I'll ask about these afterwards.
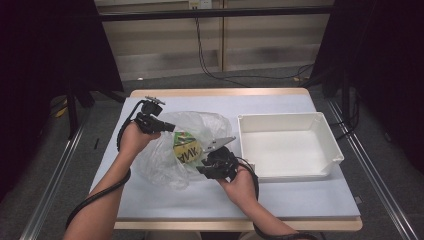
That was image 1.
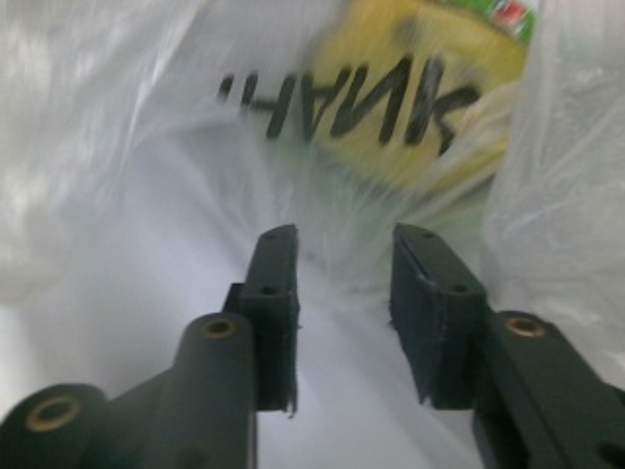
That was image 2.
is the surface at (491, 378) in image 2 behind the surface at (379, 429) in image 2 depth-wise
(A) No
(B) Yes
(A)
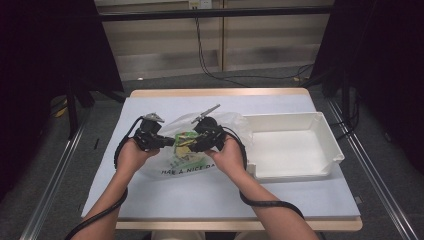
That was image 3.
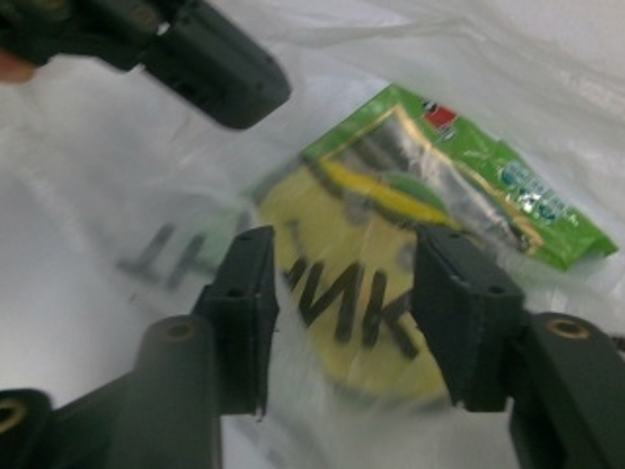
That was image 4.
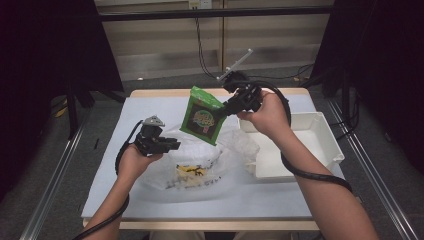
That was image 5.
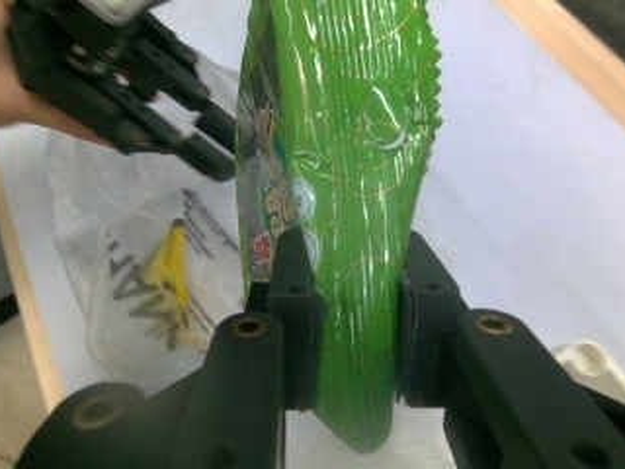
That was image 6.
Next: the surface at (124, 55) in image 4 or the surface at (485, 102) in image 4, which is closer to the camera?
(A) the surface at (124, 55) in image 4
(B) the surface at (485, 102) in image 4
(A)
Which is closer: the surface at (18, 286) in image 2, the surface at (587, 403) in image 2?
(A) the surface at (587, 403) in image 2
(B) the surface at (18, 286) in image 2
(A)
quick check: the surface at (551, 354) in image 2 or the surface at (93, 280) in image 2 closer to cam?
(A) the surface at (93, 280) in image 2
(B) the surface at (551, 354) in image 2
(B)
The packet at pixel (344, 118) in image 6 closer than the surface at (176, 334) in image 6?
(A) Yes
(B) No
(A)
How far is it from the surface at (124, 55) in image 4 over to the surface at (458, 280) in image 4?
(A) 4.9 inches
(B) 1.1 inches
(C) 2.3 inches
(A)
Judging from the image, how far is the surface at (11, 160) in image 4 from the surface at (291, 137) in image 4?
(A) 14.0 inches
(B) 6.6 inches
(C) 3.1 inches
(B)
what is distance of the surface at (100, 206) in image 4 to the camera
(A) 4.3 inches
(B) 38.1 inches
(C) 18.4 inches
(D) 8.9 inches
(D)
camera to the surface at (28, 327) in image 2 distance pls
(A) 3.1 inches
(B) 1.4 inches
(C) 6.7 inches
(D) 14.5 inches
(C)
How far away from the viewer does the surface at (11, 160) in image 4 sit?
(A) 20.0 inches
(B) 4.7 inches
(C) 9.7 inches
(C)
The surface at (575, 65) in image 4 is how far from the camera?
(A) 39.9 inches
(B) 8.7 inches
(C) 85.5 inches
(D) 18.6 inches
(B)
